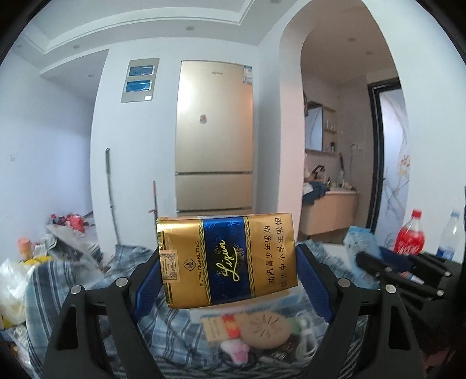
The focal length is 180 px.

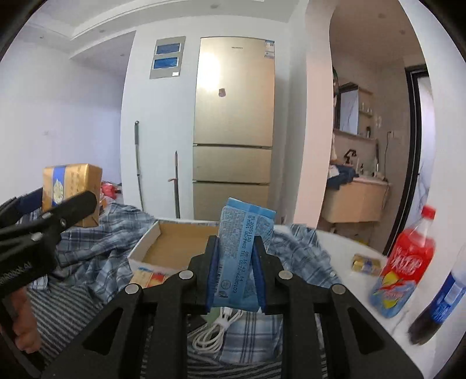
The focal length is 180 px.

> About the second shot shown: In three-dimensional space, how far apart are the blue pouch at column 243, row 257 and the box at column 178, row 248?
About 36 cm apart.
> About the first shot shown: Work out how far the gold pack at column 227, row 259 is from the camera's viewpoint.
10 cm, roughly.
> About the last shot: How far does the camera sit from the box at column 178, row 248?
The box at column 178, row 248 sits about 42 cm away.
